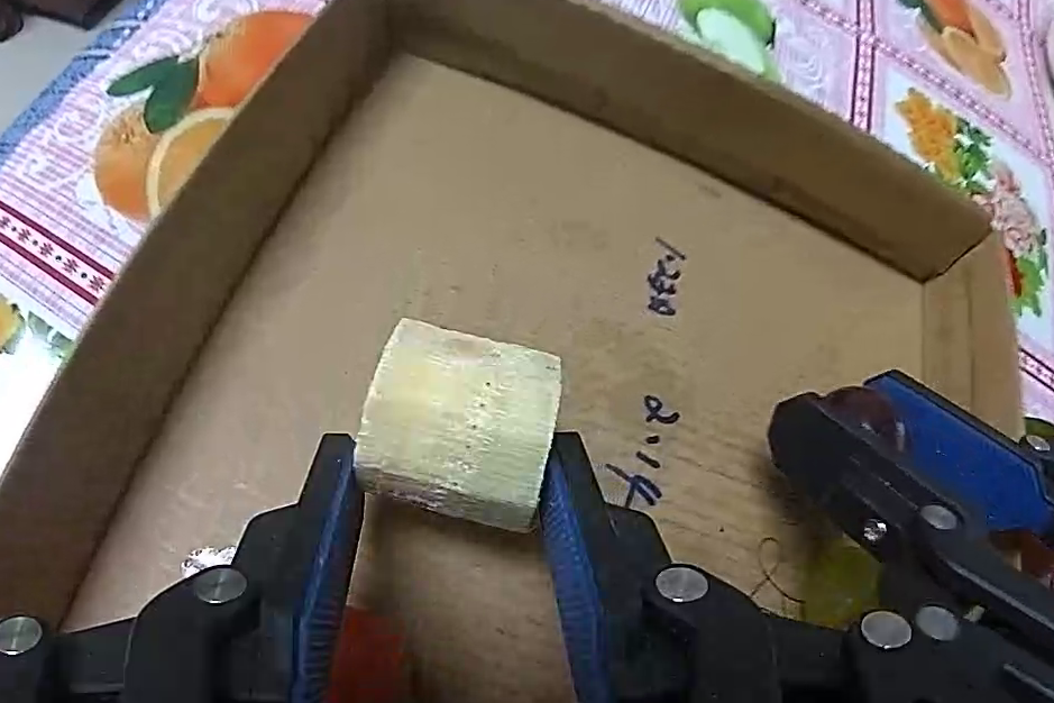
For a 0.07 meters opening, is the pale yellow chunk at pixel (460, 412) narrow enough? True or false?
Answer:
true
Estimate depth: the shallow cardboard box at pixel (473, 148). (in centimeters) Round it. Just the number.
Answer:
19
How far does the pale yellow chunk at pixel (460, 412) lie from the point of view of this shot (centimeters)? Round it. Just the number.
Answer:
11
